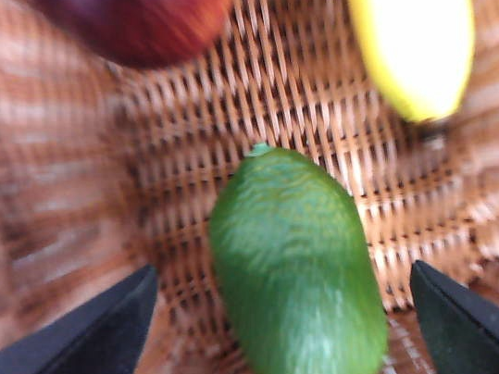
- Gripper vs the brown wicker basket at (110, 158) in the camera picture: move up or move down to point straight at it?
- up
- What is the lateral distance, with direction, from the gripper tips to the red apple? Report lengths in m.
- left: 0.040 meters
- Would the gripper still be short of the brown wicker basket after advancing 0.08 meters in the direction it points? Reply YES or NO.
- NO
- From the wrist camera view, is the brown wicker basket on the gripper's left side? Reply YES or NO.
- YES
- Would a 0.01 meters advance of the TCP along its approach vector fall short of the red apple? Reply YES or NO.
- YES
